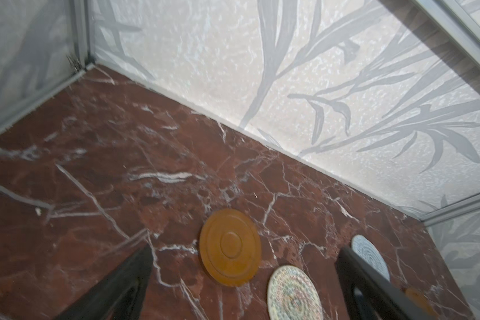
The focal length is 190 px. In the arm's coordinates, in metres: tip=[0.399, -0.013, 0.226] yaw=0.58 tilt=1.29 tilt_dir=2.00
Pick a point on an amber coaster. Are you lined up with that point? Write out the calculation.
Amber coaster: pixel (230, 244)
Spot straight below the gripper: (158, 316)
Offset right in the picture ≈ 0.084 m
Offset up in the picture ≈ 0.086 m
Picture right, in the arm's axes = (cos(yaw), sin(yaw)) = (cos(0.58), sin(0.58)) = (0.836, 0.548)
Picture up, in the arm's axes = (-sin(yaw), cos(yaw)) = (-0.548, 0.836)
Move = offset right × picture right + offset up × picture up = 0.084 × (0.836, 0.548) + 0.086 × (-0.548, 0.836) = (0.023, 0.118) m
Target = tip + move = (0.399, -0.013) + (0.023, 0.118) = (0.422, 0.105) m
Distance to move = √(0.023² + 0.118²) = 0.120 m
Lined up (within 0.02 m)? 0.120 ≥ 0.02, so no
